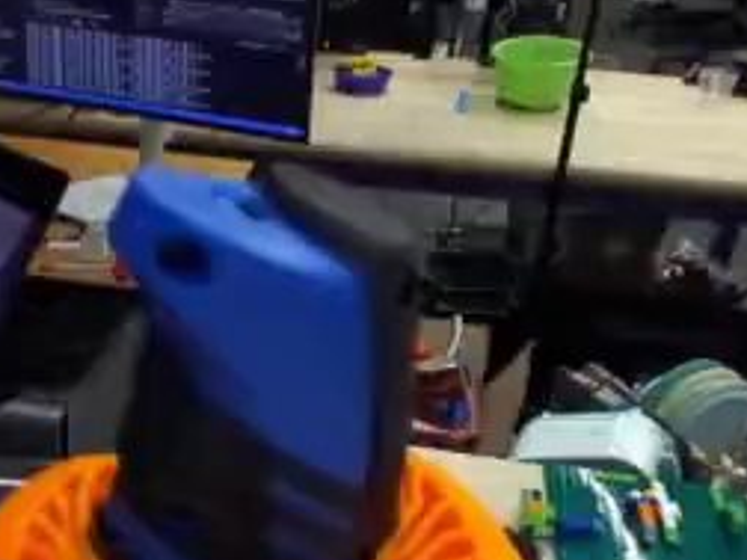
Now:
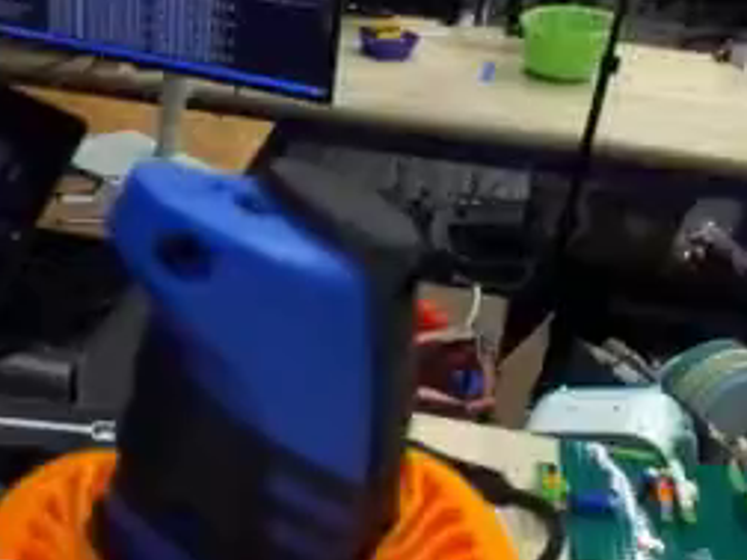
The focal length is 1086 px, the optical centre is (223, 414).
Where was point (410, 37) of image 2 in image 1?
[384, 72]
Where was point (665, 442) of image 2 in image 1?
[647, 464]
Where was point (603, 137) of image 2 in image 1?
[577, 162]
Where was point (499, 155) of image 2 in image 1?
[476, 183]
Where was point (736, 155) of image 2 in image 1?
[708, 176]
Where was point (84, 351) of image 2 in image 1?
[75, 394]
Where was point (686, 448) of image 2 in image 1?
[668, 469]
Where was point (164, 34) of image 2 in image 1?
[141, 81]
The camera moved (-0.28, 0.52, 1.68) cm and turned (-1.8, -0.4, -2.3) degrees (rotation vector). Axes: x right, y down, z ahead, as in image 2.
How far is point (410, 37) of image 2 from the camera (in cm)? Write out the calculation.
Match in image 1: (384, 72)
Lens distortion: small
Corrected for the turn = (384, 72) rotated by (1.8, 0.4, 2.3) degrees = (408, 41)
Disparity in y = 41 - 37 = 4 px, too small to triangulate
Depth ≈ 283.2 cm
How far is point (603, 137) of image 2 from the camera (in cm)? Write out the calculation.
Match in image 1: (577, 162)
Lens distortion: small
Corrected for the turn = (577, 162) rotated by (1.8, 0.4, 2.3) degrees = (599, 140)
Disparity in x = 599 - 603 = -4 px, too small to triangulate
Depth ≈ 238.7 cm
